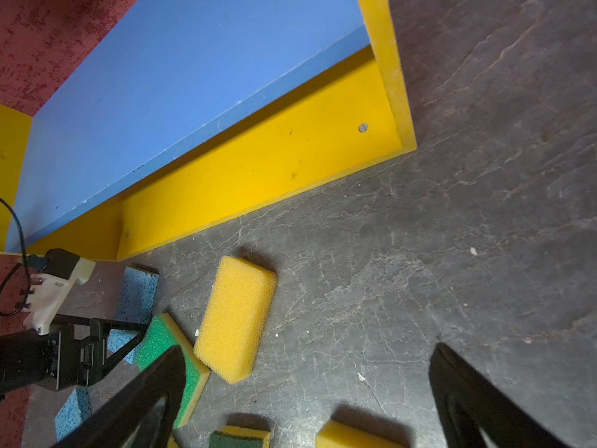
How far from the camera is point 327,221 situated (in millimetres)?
270

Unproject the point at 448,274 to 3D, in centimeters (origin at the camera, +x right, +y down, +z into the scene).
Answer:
(12.4, 3.9, 20.6)

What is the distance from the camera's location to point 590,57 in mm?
183

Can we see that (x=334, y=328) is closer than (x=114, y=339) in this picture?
Yes

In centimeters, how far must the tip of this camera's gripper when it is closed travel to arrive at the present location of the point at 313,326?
16.8

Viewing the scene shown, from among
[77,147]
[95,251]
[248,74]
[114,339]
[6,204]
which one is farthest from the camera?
[95,251]

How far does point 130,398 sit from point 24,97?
0.815 meters

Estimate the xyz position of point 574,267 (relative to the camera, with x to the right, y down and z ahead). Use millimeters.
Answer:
(191, 28, 170)

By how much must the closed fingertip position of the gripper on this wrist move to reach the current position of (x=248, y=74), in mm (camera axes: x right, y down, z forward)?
(-34, -135, 59)

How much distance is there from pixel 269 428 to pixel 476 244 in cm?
25.6

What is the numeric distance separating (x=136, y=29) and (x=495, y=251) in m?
0.383

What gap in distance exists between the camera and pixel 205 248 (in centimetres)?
35.7

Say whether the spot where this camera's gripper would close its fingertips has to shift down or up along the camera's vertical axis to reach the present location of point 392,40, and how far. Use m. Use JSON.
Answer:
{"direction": "up", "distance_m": 0.137}

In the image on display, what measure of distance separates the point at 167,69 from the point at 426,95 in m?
0.235

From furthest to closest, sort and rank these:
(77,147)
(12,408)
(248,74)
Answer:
(12,408), (77,147), (248,74)

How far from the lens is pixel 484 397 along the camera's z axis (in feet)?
0.225

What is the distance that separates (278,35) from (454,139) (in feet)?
0.565

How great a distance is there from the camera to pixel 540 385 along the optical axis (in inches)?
6.63

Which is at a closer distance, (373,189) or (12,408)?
(373,189)

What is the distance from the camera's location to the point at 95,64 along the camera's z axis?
29.7 centimetres

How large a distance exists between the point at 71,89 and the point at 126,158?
21.3cm

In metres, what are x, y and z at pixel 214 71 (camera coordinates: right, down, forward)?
(-0.058, -0.099, 0.174)

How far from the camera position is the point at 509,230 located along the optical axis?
7.52 inches

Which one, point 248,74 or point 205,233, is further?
point 205,233

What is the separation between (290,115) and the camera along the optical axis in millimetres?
306

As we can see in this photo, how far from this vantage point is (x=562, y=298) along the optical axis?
170mm

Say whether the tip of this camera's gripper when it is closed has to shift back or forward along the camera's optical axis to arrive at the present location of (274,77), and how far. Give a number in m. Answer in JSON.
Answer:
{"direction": "forward", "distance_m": 0.047}
